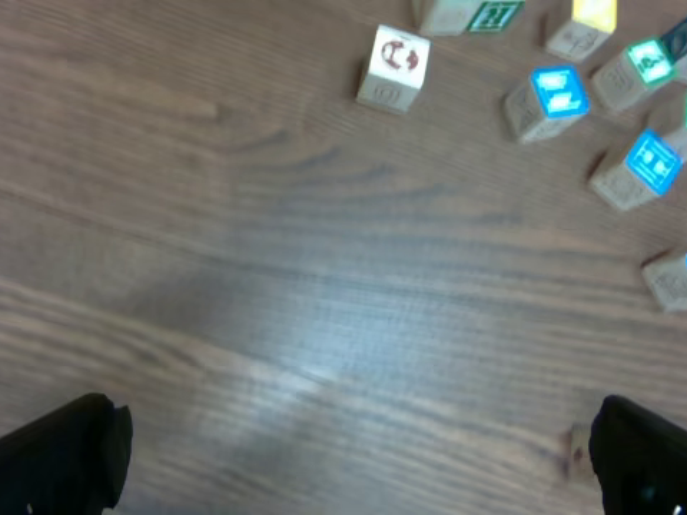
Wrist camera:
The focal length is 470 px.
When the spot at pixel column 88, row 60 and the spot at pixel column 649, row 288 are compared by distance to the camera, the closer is the spot at pixel column 88, row 60.
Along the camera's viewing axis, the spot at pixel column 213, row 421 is 216mm out.
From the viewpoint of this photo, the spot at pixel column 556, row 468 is 246mm away.
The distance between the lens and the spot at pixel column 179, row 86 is 252mm.
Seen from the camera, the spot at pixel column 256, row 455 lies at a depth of 216mm.
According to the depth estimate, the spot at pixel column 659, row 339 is 279mm from the camera.
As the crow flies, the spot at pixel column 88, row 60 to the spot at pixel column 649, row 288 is 350mm.
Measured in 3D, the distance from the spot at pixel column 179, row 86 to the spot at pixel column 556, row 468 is 289mm.
